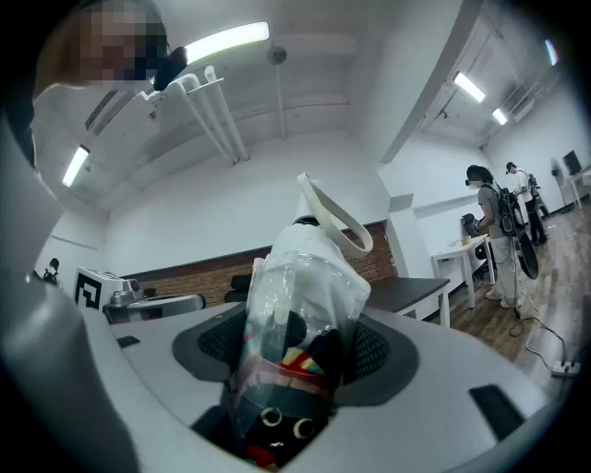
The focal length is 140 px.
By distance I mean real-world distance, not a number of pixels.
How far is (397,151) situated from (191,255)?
2.971 m

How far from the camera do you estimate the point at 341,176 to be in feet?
5.723

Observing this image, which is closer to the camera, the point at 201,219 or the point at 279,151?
the point at 201,219

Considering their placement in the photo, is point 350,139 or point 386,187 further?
point 350,139

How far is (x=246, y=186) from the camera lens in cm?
176.8

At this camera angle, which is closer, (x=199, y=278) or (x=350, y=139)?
(x=199, y=278)

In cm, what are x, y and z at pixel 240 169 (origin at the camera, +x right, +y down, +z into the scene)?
(-79.1, -94.6, 184.3)

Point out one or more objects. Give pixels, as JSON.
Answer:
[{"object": "umbrella", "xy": [294, 309]}]

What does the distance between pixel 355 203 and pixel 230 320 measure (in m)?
1.822

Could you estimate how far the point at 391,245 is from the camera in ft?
5.197

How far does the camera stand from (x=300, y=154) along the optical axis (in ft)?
6.111

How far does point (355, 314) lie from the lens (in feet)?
0.222

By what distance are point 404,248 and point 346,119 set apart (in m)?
2.144

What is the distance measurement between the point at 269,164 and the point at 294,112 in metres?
0.859

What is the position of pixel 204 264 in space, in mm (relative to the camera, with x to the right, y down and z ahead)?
(-1226, 409, 1676)

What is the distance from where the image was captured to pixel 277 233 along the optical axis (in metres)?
1.603

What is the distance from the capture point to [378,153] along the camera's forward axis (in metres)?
1.514

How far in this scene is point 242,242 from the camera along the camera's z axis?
159.5cm
